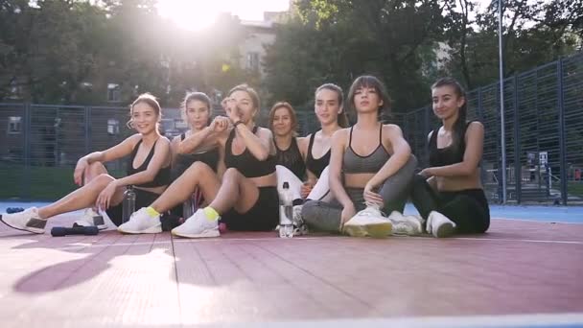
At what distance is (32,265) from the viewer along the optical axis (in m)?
2.21

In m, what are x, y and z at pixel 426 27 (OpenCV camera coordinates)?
(4.19, -4.25, 20.38)

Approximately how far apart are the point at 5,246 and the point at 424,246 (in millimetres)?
2011

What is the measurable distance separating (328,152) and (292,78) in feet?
64.5

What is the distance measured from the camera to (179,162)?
485 centimetres

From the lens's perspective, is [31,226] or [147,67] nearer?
[31,226]

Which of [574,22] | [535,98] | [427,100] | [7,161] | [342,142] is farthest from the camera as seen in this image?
[427,100]

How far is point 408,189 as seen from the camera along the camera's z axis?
12.5ft

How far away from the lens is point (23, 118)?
15.1m

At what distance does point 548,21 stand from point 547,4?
48 cm

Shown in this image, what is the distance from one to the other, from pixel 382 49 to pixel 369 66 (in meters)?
1.02

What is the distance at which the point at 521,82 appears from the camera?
1121 cm

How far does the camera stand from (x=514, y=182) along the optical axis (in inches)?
456

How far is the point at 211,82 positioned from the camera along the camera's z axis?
1171 inches

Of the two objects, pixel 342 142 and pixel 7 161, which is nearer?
pixel 342 142

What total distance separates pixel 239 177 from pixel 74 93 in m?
22.5

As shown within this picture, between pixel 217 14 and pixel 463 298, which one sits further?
pixel 217 14

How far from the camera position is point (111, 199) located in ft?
14.5

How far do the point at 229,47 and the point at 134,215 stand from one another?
2684 centimetres

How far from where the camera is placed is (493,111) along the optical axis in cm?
1198

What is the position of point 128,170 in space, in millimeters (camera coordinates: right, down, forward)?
(-1154, 44, 4621)

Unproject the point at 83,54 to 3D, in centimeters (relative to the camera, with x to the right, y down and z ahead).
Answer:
(-770, -407, 2430)

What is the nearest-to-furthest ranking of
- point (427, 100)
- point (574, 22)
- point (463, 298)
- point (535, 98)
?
point (463, 298) < point (535, 98) < point (574, 22) < point (427, 100)
